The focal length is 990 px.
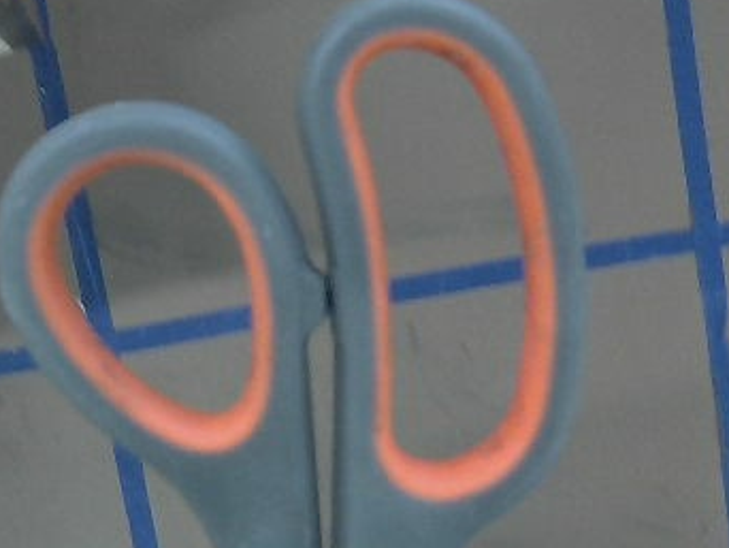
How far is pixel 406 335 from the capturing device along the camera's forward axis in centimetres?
39.4

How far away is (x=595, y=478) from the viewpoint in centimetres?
41.1

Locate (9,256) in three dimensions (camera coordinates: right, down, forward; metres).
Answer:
(-0.049, -0.002, 0.132)

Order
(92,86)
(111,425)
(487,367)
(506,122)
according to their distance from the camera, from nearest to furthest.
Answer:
(111,425), (506,122), (92,86), (487,367)

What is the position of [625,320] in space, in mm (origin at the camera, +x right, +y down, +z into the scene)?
(102, 19, 404)

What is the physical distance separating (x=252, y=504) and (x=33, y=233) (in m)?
0.048

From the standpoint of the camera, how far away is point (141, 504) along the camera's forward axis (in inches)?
15.36

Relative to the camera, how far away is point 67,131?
132 millimetres

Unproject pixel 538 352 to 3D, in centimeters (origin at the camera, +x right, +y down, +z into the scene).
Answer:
(2.6, 1.2, 15.1)

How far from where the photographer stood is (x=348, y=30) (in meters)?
0.138

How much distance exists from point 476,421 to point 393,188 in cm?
9.9

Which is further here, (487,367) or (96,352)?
(487,367)

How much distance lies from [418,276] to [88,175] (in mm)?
265

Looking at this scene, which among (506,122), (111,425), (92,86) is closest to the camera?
(111,425)

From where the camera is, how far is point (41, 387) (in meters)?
0.379

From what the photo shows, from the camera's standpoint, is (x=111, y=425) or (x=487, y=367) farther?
(x=487, y=367)

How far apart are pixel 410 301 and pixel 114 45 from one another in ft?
0.493

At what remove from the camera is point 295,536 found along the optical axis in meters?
0.139

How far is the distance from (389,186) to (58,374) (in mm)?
262

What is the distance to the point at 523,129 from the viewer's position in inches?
7.94

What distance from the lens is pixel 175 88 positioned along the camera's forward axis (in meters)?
0.371

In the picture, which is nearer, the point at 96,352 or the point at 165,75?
the point at 96,352
